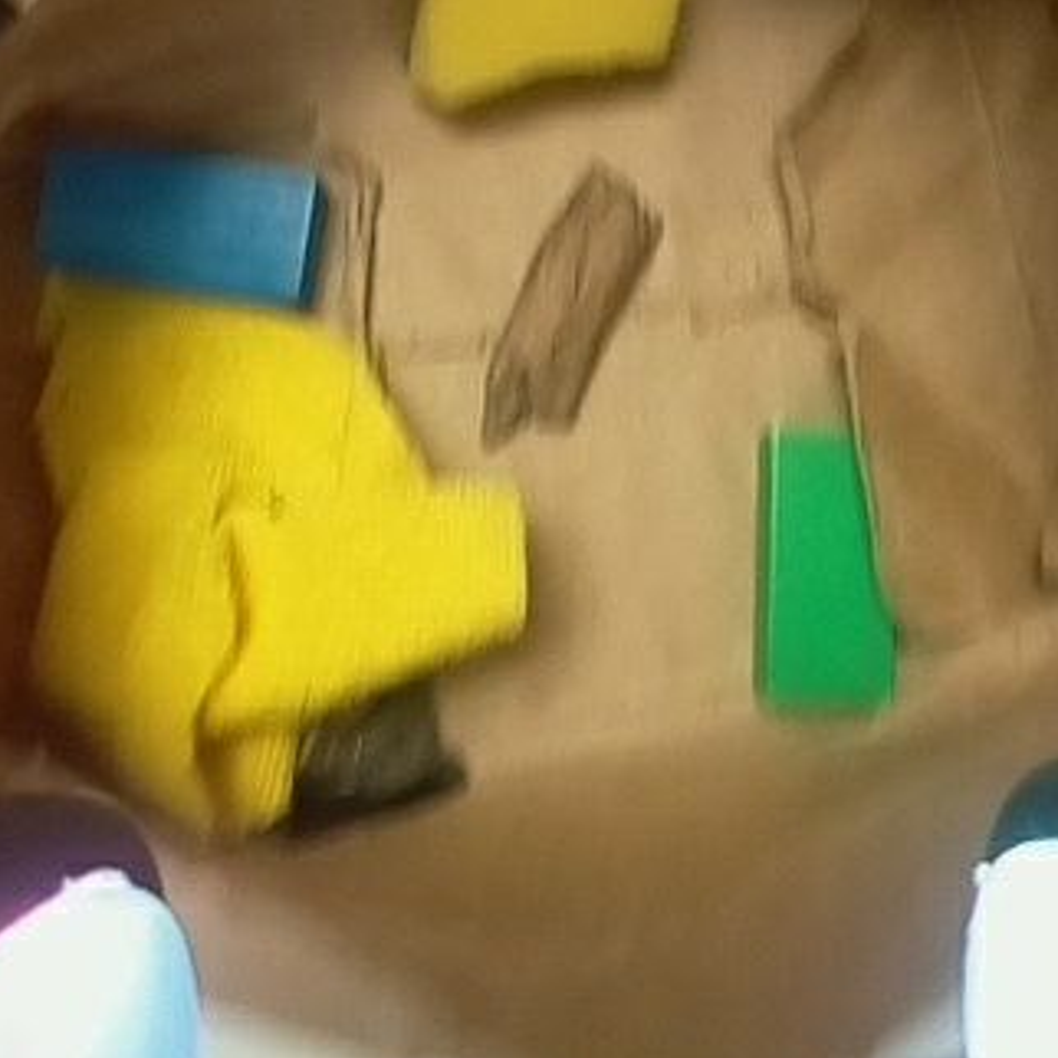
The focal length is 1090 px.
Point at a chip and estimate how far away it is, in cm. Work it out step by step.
Pixel: (566, 300)
Edges: (503, 445), (628, 181)
Apparent size = sqrt((628 - 503)^2 + (445 - 181)^2) = 292 px
True size: about 6.9 cm
Distance = focal length * true size / apparent size = 1090 * 6.9 / 292 = 25.8 cm
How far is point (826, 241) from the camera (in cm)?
25.2
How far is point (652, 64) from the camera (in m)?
0.258
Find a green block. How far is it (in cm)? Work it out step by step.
Pixel: (823, 563)
Edges: (826, 428), (826, 714)
Apparent size = 714 - 428 = 286 px
True size: about 6.4 cm
Distance = focal length * true size / apparent size = 1090 * 6.4 / 286 = 24.4 cm
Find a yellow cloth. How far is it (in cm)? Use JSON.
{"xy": [251, 550], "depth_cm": 22.1}
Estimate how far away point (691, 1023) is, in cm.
15.1
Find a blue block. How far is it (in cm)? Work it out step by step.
Pixel: (182, 221)
Edges: (40, 204), (320, 242)
Apparent size = sqrt((320 - 40)^2 + (242 - 204)^2) = 283 px
True size: about 6.5 cm
Distance = focal length * true size / apparent size = 1090 * 6.5 / 283 = 25.0 cm
